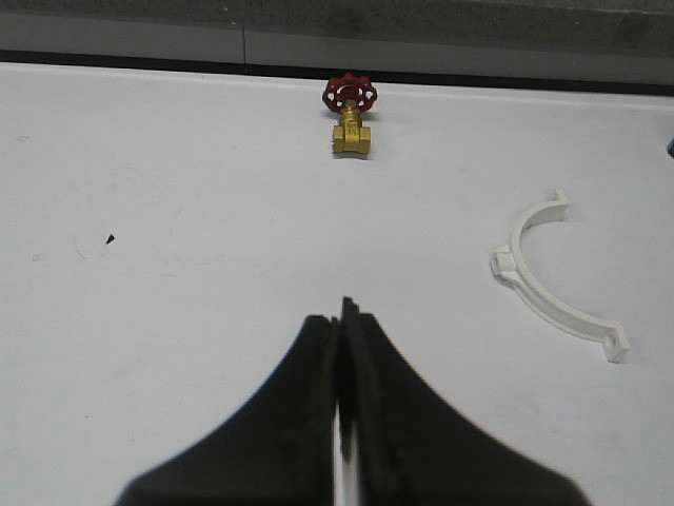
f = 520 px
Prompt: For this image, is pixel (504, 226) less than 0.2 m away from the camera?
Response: Nope.

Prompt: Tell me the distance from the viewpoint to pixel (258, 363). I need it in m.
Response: 0.338 m.

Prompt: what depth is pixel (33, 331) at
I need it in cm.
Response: 34.0 cm.

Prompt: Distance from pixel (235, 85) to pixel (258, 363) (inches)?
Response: 12.2 in.

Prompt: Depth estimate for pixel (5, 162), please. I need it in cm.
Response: 43.7 cm.

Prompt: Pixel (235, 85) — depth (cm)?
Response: 53.4 cm.

